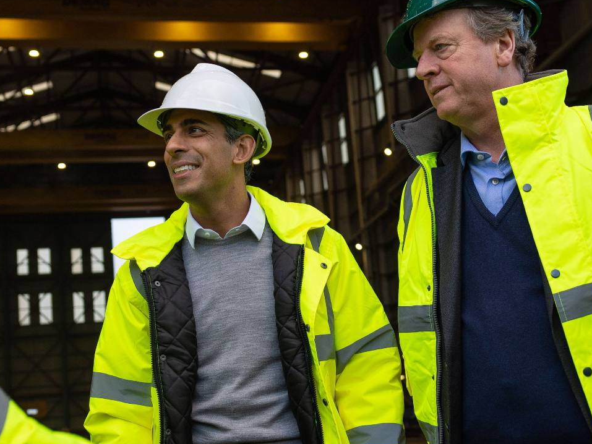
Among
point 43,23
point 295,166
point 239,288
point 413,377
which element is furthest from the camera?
point 295,166

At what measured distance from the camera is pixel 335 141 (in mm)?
20842

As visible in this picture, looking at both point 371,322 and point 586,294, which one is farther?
point 371,322

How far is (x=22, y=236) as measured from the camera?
1180 inches

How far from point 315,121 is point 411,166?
904 centimetres

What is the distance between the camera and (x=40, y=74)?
24.5 m

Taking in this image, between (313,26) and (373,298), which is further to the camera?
(313,26)

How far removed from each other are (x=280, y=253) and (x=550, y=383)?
3.50ft

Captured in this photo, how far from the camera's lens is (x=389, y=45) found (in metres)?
2.62

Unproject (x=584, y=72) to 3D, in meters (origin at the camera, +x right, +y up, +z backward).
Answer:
(3.81, 1.99, -10.48)

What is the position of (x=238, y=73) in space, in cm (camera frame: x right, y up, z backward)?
(-152, 405, -2280)

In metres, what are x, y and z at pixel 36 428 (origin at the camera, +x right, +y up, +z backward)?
(-0.44, -0.35, -1.46)

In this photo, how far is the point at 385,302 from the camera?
1754cm

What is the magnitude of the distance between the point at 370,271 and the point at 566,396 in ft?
52.9

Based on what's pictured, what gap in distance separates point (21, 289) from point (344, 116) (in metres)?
15.2

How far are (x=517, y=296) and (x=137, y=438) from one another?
1394 millimetres

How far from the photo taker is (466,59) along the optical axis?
2.32 meters

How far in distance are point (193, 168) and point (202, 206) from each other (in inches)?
5.4

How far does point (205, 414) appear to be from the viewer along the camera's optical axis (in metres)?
2.62

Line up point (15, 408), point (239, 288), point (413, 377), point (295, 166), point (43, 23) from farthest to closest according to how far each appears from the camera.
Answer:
1. point (295, 166)
2. point (43, 23)
3. point (239, 288)
4. point (413, 377)
5. point (15, 408)

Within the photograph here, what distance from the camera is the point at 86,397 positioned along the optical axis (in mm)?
29483

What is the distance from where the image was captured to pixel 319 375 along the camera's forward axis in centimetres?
256

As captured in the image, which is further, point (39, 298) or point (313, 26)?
point (39, 298)
